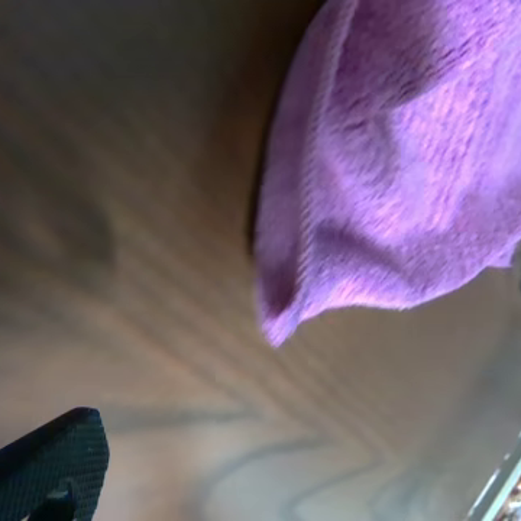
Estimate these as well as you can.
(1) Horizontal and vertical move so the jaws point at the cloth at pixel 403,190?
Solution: About 4.1 cm to the right and 0.8 cm up.
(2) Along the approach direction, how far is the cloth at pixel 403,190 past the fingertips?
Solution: 13.1 cm.
